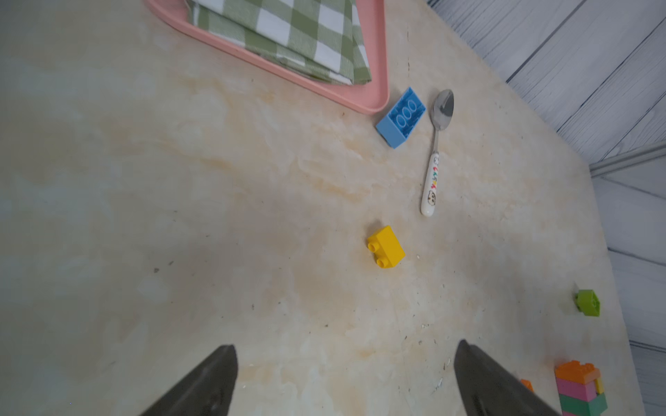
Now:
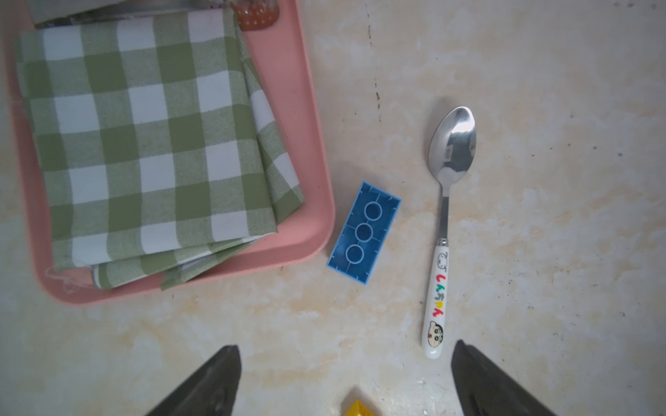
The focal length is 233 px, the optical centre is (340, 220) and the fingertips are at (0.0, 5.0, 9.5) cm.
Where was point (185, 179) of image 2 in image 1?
[301, 9]
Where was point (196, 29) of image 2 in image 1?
out of view
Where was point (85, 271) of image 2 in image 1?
[181, 2]
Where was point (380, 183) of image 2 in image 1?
[415, 97]
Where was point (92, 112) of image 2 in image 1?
out of view
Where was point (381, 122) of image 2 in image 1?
[409, 77]
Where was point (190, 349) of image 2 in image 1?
[255, 128]
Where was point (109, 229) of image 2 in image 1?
out of view
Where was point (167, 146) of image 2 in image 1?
out of view
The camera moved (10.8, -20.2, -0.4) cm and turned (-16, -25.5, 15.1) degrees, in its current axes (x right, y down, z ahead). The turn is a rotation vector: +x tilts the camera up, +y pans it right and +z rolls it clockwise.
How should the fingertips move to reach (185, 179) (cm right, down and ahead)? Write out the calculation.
Same point in image 1: (301, 9)
Lens distortion: small
Without the rotation = (301, 9) rotated by (16, 25.5, -15.1) degrees = (327, -129)
Shift in y = -129 − 179 = -308 px
Pixels from centre = -129 − 220 = -349 px
Depth = (focal length × move down − pixels from centre × move ahead) ÷ shift = (233 × (-20.2) − (-349) × (-0.4)) ÷ (-308) = (-4706.6 − 139.6) ÷ (-308) = -4846.2 ÷ (-308) = 15.7 cm
Right of the camera ≈ -10.5 cm
Down from the camera ≈ -2.6 cm
Offset = (right, down, depth) − fingertips = (-10.5, -2.6, 15.7) − (0.0, 5.0, 9.5) = (-10.5, -7.6, 6.2) cm
Between the fingers? no
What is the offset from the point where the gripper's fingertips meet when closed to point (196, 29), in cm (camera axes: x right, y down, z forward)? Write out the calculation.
Same point in image 1: out of view, so can't triangulate
Depth ≈ 16.6 cm
Right of the camera ≈ -10.3 cm
Down from the camera ≈ -12.8 cm
Offset = (right, down, depth) − fingertips = (-10.3, -12.8, 16.6) − (0.0, 5.0, 9.5) = (-10.3, -17.8, 7.1) cm
Between the fingers? no
